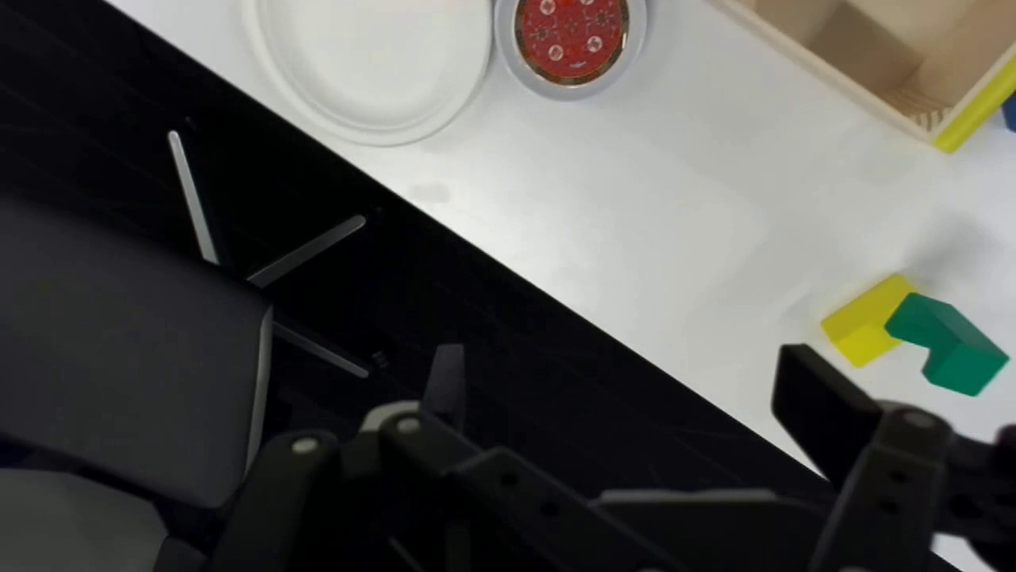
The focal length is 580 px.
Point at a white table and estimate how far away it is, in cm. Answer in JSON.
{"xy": [635, 214], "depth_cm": 39.4}
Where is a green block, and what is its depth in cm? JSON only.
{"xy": [952, 338], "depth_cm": 32.7}
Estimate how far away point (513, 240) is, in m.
0.412
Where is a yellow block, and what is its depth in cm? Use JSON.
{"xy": [865, 318], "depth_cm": 38.8}
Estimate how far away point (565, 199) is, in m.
0.395
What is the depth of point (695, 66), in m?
0.347
